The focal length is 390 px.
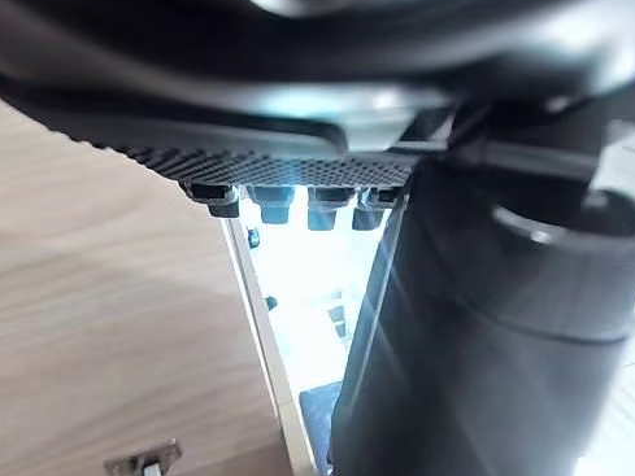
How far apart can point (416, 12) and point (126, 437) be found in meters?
0.332

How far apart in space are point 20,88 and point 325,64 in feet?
0.125

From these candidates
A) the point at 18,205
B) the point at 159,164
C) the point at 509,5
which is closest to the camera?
the point at 509,5

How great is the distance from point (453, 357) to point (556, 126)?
1.20 inches

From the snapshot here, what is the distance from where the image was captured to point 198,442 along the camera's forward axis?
29.6 cm

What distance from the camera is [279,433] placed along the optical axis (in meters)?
0.316

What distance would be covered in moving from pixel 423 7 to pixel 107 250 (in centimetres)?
24.5

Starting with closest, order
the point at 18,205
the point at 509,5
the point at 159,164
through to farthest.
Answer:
1. the point at 509,5
2. the point at 159,164
3. the point at 18,205

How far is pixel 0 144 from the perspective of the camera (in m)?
0.210

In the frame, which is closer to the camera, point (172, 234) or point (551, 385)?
point (551, 385)

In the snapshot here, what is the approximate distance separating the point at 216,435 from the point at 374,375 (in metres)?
0.291

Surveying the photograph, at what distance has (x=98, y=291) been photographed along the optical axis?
243 millimetres

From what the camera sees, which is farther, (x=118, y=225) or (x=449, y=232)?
(x=118, y=225)

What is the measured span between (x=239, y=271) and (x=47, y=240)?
116 millimetres

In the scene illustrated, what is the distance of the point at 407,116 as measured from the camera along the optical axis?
2.00 inches

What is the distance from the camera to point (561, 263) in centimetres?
4.3

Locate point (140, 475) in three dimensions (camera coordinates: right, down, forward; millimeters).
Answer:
(-142, 190, 290)

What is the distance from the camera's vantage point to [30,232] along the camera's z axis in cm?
22.4

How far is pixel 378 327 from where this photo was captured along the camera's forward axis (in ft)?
0.193

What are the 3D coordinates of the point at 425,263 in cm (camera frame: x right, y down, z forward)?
(1.4, 0.4, 5.2)

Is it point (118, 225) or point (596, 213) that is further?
point (118, 225)

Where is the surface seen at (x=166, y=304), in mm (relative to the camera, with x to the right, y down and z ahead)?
(-103, 45, 258)

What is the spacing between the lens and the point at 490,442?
0.159 ft
